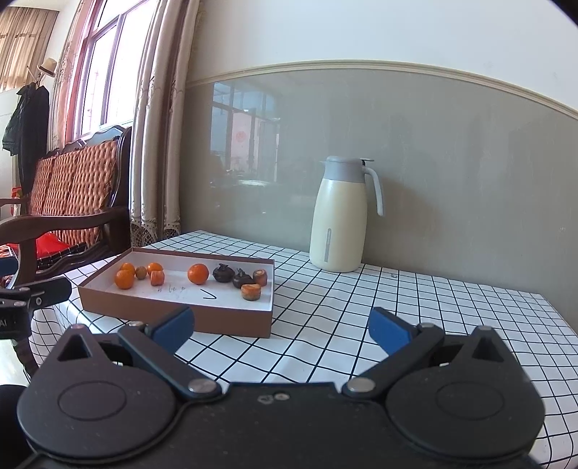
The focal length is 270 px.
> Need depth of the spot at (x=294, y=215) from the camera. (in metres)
I'd estimate 0.798 meters.
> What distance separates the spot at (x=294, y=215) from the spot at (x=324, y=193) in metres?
0.187 meters or so.
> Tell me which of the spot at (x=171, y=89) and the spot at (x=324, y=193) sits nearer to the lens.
The spot at (x=324, y=193) is nearer the lens.
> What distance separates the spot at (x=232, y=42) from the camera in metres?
I'd say 0.764 meters.
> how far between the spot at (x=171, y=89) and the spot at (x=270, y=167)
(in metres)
They're about 0.480 meters apart.
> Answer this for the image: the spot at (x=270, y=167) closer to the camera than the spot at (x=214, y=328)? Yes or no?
No
